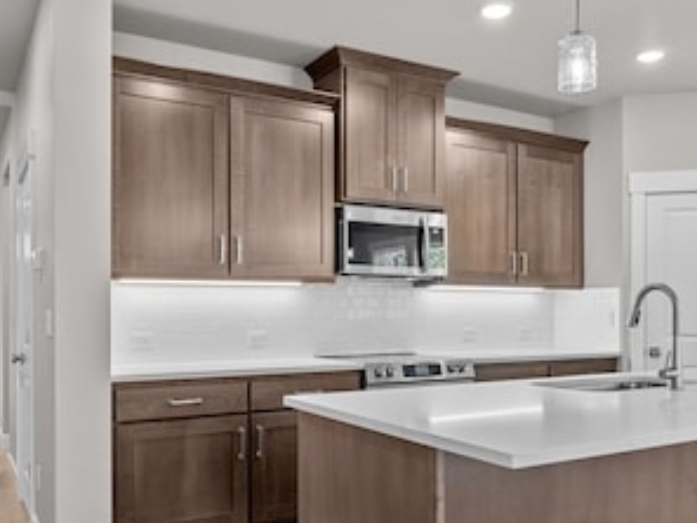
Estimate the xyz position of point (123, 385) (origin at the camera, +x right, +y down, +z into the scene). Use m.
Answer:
(-1.02, 0.57, 3.43)

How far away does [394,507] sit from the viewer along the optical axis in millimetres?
1884

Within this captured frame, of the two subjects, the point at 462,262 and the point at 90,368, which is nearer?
the point at 90,368

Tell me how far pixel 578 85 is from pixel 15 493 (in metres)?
4.39

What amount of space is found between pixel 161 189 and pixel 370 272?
1.29m

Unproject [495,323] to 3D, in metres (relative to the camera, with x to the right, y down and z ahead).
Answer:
(1.09, 0.47, 5.49)

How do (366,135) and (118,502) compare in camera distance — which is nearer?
(118,502)

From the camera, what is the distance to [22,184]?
14.5ft

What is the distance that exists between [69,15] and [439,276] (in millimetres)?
2498

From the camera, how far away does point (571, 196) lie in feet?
18.0

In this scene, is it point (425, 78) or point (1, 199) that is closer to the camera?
point (425, 78)

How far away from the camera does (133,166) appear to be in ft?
12.3

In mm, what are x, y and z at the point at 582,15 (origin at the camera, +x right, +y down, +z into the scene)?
(1204, -1252, 3915)

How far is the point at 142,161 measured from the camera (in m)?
3.78

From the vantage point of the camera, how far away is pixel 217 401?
366 centimetres

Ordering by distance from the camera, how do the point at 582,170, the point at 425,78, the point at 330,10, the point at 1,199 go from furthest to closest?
the point at 1,199 → the point at 582,170 → the point at 425,78 → the point at 330,10

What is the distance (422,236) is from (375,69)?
40.2 inches

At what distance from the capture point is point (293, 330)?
460 cm

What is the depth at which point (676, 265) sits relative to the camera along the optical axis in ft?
16.8

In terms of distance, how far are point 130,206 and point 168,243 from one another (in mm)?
260

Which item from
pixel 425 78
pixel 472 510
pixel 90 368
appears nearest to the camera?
pixel 472 510

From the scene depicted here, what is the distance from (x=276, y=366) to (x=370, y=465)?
6.35 feet

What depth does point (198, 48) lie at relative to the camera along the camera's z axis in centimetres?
439
